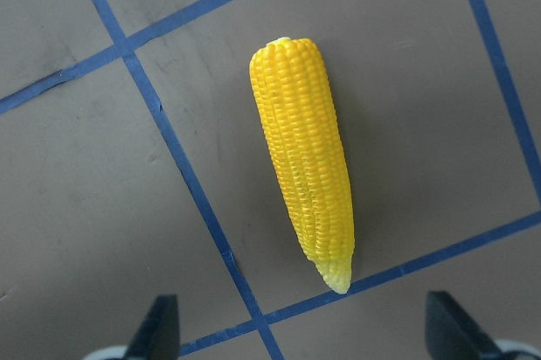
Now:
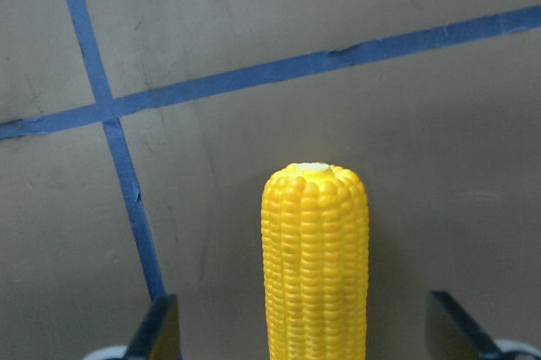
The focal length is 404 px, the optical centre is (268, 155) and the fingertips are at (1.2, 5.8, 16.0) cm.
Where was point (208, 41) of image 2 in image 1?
out of view
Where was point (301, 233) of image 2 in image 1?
[279, 79]
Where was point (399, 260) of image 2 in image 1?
[359, 106]
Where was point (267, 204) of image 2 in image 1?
[254, 71]
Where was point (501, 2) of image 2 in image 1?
out of view
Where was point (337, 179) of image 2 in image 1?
[296, 40]
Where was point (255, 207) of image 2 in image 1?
[247, 90]
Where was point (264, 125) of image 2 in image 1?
[239, 29]
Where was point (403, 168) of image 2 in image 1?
[344, 36]
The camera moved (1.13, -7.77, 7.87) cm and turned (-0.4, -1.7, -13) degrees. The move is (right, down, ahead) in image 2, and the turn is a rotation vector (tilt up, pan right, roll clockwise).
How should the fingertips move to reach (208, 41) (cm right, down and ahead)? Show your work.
Same point in image 1: out of view, so can't triangulate
Depth ≈ 20.7 cm
Right of the camera = (x − centre x) × depth ÷ focal length = (208 − 268) × 20.7 ÷ 404 = -3.1 cm
Down from the camera = (y − centre y) × depth ÷ focal length = (41 − 155) × 20.7 ÷ 404 = -5.8 cm
From the fingertips = (right, down, depth) − fingertips = (-3.1, -5.8, 20.7) − (1.2, 5.8, 16.0) = (-4.3, -11.6, 4.7) cm
Between the fingers? no
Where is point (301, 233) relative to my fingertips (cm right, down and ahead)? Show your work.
Same point in image 1: (279, 79)
Lens distortion: small
Without the rotation = (279, 79) rotated by (0.4, 1.7, 13) degrees = (308, 82)
Disparity in y = 82 − 233 = -151 px
Pixels from centre = 82 − 155 = -73 px
Depth = (focal length × move down − pixels from centre × move ahead) ÷ disparity = (404 × (-7.77) − (-73) × 7.87) ÷ (-151) = (-3139.08 − (-574.51)) ÷ (-151) = -2564.57 ÷ (-151) = 17.0 cm
Right of the camera = (x − centre x) × depth ÷ focal length = (301 − 268) × 17.0 ÷ 404 = 1.4 cm
Down from the camera = (y − centre y) × depth ÷ focal length = (233 − 155) × 17.0 ÷ 404 = 3.3 cm
From the fingertips = (right, down, depth) − fingertips = (1.4, 3.3, 17.0) − (1.2, 5.8, 16.0) = (0.2, -2.5, 1.0) cm
Between the fingers? no
